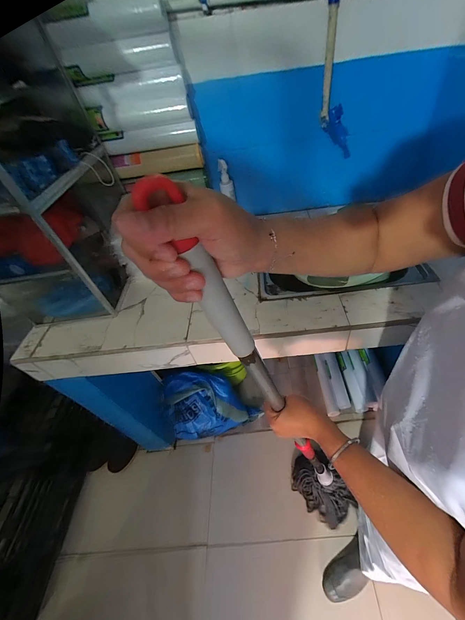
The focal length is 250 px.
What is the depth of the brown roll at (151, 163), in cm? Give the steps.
Edge pixels: (115, 169), (202, 156)
True size ≈ 27.5 cm
Apparent size = sqrt((202 - 115)^2 + (169 - 156)^2) = 88 px
Depth = focal length * true size / apparent size = 250 * 27.5 / 88 = 78.1 cm
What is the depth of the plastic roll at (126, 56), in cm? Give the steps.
Edge pixels: (65, 68), (174, 49)
True size ≈ 27.3 cm
Apparent size = sqrt((174 - 65)^2 + (68 - 49)^2) = 111 px
Depth = focal length * true size / apparent size = 250 * 27.3 / 111 = 61.5 cm
